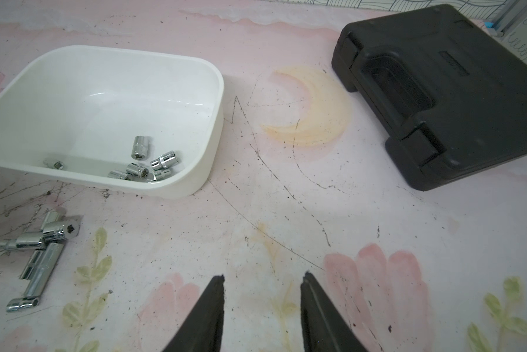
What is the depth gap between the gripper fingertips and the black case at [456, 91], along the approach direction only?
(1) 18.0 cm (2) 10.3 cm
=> (1)
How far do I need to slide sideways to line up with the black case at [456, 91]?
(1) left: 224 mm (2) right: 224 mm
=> (2)
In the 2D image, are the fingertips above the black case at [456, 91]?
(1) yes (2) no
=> (2)
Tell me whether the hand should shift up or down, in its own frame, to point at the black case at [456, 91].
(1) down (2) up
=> (2)
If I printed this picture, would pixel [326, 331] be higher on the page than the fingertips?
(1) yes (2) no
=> (2)
